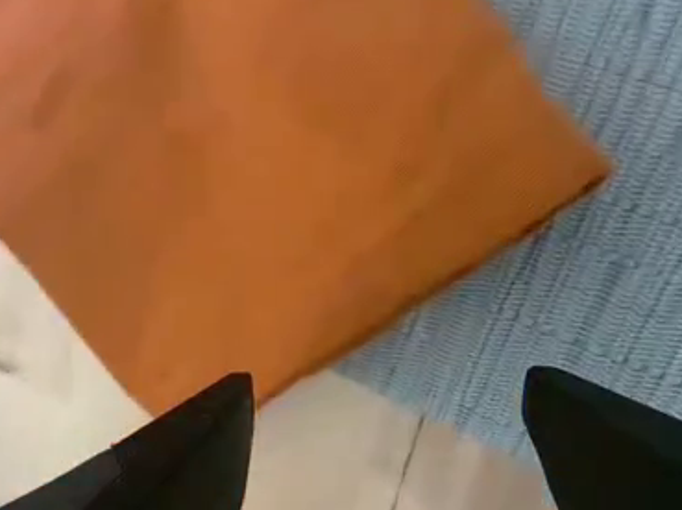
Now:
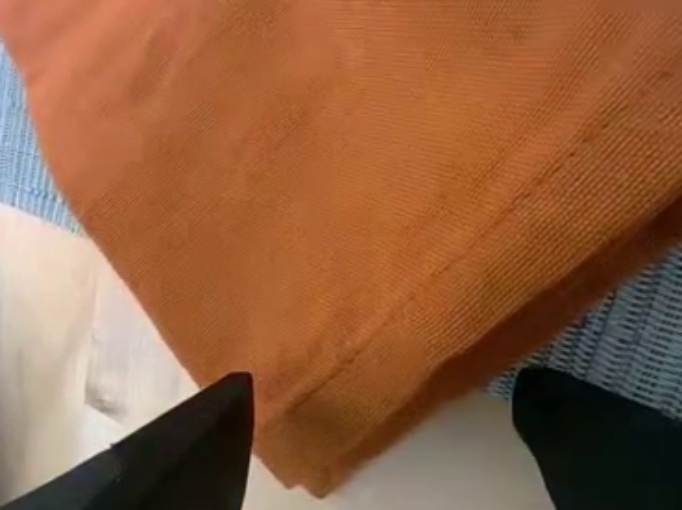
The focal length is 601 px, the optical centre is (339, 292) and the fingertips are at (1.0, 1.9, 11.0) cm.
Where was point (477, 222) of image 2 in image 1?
[330, 273]
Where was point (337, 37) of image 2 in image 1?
[223, 105]
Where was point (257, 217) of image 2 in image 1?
[155, 240]
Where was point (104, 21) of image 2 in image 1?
out of view
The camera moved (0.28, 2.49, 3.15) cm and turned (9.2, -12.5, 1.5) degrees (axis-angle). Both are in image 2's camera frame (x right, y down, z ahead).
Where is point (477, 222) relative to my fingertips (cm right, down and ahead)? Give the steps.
In image 1: (330, 273)
Lens distortion: small
With the camera's turn undone = (330, 273) rotated by (-9.2, 12.5, -1.5) degrees = (464, 369)
Parallax in y = 369 - 222 = 147 px
Pixels from centre = 369 - 292 = 77 px
Depth = (focal length * move down - pixels from centre * move ahead) / parallax = (601 * 2.49 - 77 * 3.15) / 147 = (1496.49 - 242.55) / 147 = 1253.94 / 147 = 8.5 cm
Right of the camera = (x - centre x) * depth / focal length = (477 - 339) * 8.5 / 601 = 2.0 cm
Down from the camera = (y - centre y) * depth / focal length = (222 - 292) * 8.5 / 601 = -1.0 cm
From the fingertips = (right, down, depth) - fingertips = (2.0, -1.0, 8.5) - (1.0, 1.9, 11.0) = (1.0, -2.9, -2.5) cm
Would the fingertips close on that exact spot? no
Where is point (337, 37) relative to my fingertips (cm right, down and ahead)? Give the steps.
In image 1: (223, 105)
Lens distortion: small
With the camera's turn undone = (223, 105) rotated by (-9.2, 12.5, -1.5) degrees = (354, 211)
Parallax in y = 211 - 37 = 174 px
Pixels from centre = 211 - 292 = -81 px
Depth = (focal length * move down - pixels from centre * move ahead) / parallax = (601 * 2.49 - (-81) * 3.15) / 174 = (1496.49 - (-255.15)) / 174 = 1751.64 / 174 = 10.1 cm
Right of the camera = (x - centre x) * depth / focal length = (337 - 339) * 10.1 / 601 = 0.0 cm
Down from the camera = (y - centre y) * depth / focal length = (37 - 292) * 10.1 / 601 = -4.3 cm
From the fingertips = (right, down, depth) - fingertips = (0.0, -4.3, 10.1) - (1.0, 1.9, 11.0) = (-1.0, -6.2, -0.9) cm
Would the fingertips close on that exact spot? no
